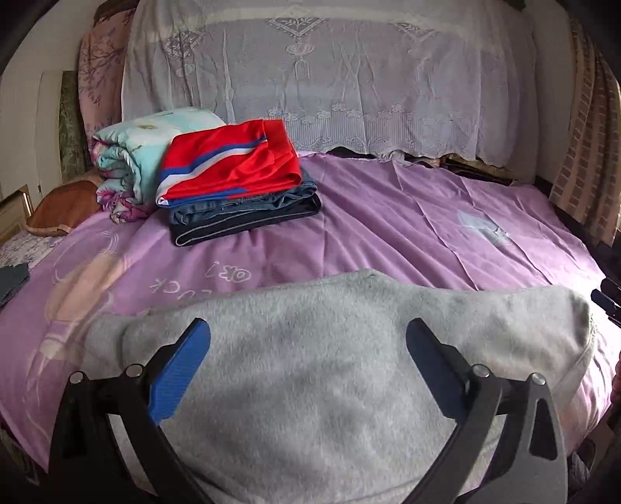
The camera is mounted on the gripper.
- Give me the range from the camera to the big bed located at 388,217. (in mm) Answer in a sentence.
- The big bed located at 388,217 sits 440 mm from the camera.
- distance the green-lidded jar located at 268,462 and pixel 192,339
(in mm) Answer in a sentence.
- The camera can't see the green-lidded jar from here.
